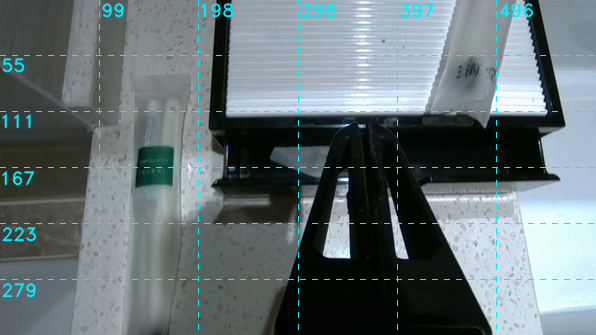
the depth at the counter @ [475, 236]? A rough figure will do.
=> 11 inches.
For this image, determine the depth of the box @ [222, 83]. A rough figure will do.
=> 9 inches.
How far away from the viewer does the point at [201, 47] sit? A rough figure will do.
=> 13 inches.
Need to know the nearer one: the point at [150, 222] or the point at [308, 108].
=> The point at [308, 108].
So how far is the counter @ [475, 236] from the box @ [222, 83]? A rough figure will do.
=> 8 inches.
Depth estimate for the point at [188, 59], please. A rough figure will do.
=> 12 inches.
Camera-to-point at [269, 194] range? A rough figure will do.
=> 11 inches.
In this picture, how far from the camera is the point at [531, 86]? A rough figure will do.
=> 9 inches.
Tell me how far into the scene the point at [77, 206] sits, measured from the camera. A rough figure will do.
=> 22 inches.
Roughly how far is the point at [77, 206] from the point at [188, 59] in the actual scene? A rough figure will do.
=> 14 inches.
